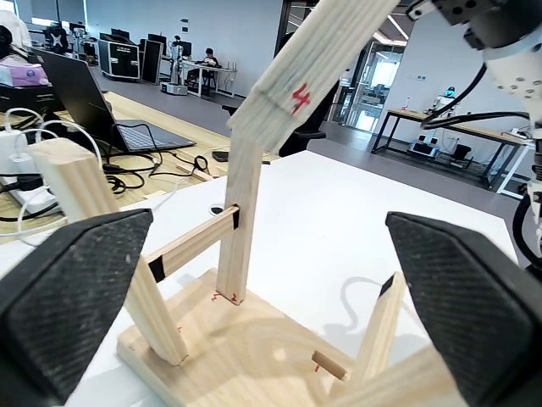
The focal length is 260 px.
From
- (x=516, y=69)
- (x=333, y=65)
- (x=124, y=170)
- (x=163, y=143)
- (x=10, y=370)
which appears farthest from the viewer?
(x=163, y=143)

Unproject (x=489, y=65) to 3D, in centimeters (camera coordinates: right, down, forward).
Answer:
(19.6, -12.7, 22.6)

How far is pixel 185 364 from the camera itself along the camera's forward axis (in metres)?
0.239

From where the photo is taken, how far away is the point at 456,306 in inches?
2.42

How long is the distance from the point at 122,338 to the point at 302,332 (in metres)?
0.186

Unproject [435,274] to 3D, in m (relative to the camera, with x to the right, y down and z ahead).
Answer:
(0.045, 0.018, 0.070)

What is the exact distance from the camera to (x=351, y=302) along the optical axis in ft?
1.273

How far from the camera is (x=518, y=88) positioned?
0.232 meters

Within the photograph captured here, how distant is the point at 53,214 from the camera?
1.452ft

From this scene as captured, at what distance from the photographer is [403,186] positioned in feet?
2.941

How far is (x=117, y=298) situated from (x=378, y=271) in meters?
0.465

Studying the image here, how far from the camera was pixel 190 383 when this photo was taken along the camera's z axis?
0.226 meters

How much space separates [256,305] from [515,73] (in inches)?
13.34

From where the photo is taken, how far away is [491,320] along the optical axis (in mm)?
52

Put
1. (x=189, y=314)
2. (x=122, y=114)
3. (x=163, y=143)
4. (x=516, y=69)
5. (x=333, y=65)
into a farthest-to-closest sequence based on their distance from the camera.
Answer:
(x=122, y=114) → (x=163, y=143) → (x=189, y=314) → (x=516, y=69) → (x=333, y=65)

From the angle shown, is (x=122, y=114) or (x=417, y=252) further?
(x=122, y=114)

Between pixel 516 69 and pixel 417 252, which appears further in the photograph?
pixel 516 69

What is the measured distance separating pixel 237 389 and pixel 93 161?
219 millimetres

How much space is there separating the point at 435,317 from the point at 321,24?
0.534 feet

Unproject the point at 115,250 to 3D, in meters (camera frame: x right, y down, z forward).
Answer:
(-0.045, 0.012, 0.075)

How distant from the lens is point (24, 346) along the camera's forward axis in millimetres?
45

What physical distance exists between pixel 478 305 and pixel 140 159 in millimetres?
782

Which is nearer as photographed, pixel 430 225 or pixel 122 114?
pixel 430 225
